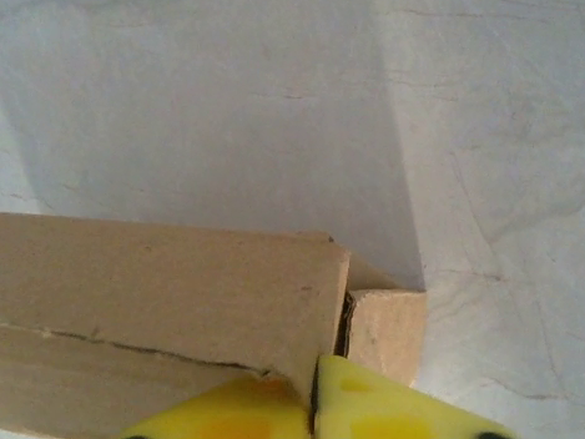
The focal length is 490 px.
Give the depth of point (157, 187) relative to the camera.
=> Around 27 cm.
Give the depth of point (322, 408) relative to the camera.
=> Around 7 cm.
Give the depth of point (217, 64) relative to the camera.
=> Around 25 cm.
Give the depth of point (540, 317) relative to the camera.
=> Around 21 cm.
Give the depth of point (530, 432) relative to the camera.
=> Around 21 cm.
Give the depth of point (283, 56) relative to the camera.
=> Around 24 cm.
